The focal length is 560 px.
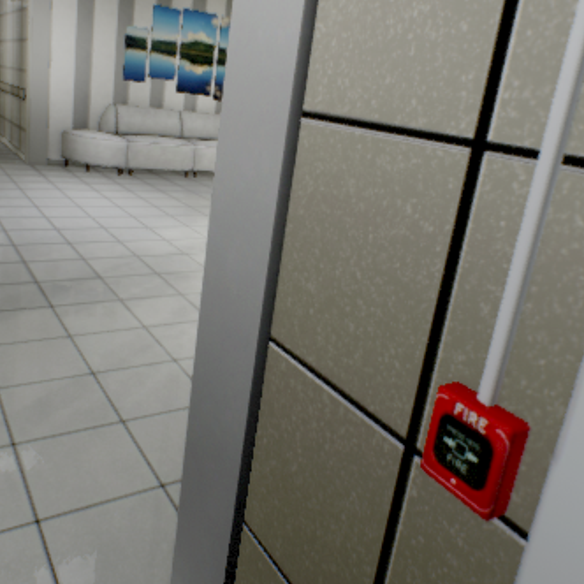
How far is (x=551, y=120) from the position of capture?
0.71 meters

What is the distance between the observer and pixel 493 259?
0.81 meters

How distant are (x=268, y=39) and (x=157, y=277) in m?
3.82

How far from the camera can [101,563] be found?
2.01 meters

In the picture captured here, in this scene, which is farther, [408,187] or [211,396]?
[211,396]

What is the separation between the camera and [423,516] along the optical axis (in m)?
0.97

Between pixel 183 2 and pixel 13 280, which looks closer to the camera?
pixel 13 280

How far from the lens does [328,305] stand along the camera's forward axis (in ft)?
3.67

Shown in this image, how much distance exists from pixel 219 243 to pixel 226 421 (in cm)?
44

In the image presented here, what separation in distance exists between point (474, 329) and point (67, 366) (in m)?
2.82

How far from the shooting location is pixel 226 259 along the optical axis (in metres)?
1.37

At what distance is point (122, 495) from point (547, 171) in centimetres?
214

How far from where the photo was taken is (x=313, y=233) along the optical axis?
1132 mm

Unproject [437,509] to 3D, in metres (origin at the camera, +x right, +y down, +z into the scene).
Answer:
(0.23, 0.34, 0.95)

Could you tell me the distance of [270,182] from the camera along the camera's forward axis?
1189 mm

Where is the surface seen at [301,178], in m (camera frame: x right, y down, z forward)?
(0.02, -0.24, 1.15)

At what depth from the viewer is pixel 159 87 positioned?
381 inches

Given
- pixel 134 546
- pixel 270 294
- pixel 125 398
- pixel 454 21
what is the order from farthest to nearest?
pixel 125 398 → pixel 134 546 → pixel 270 294 → pixel 454 21

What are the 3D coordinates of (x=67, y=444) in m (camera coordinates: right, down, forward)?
(-1.03, 0.68, 2.56)

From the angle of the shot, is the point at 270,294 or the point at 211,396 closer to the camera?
the point at 270,294

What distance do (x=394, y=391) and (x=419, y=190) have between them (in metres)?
0.34

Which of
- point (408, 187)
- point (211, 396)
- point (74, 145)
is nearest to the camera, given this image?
point (408, 187)

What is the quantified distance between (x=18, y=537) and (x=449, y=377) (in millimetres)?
1839
